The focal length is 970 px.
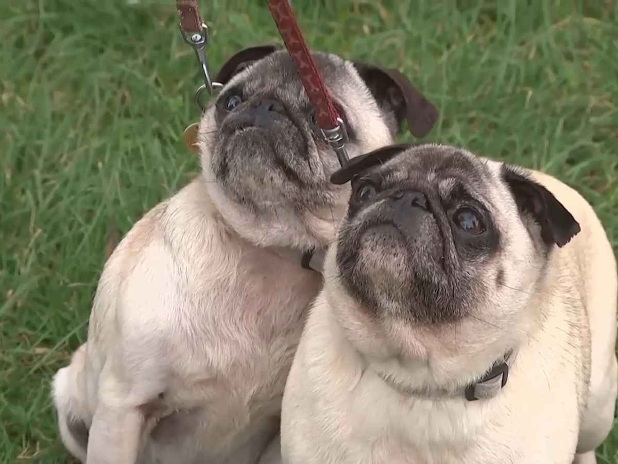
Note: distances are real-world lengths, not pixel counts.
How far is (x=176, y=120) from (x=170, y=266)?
228cm

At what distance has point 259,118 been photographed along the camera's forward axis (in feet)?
10.1

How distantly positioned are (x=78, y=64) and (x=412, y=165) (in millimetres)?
3445

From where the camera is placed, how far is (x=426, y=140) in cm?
514

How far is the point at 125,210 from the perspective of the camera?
15.8 ft

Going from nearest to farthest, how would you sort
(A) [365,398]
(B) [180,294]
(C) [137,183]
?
(A) [365,398], (B) [180,294], (C) [137,183]

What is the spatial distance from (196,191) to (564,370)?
136 cm

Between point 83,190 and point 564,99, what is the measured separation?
9.00 feet

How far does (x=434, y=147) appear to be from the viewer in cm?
281

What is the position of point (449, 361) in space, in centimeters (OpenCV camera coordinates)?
(37, 34, 257)

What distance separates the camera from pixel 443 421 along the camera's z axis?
2635mm

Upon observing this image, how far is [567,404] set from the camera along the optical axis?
274 centimetres

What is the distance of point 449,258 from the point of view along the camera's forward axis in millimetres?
2522

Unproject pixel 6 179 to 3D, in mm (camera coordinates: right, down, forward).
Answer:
(-1537, -266, 4869)

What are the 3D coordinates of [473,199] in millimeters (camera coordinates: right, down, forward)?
(438, -86, 2603)

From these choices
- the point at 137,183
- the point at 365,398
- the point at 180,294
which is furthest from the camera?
the point at 137,183

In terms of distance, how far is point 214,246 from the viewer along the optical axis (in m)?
3.22

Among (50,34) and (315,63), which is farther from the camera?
(50,34)

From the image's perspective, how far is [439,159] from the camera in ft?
8.93

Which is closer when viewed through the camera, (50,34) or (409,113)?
(409,113)

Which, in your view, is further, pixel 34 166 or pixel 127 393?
pixel 34 166

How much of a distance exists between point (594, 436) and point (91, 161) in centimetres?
288

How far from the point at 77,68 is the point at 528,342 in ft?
12.2
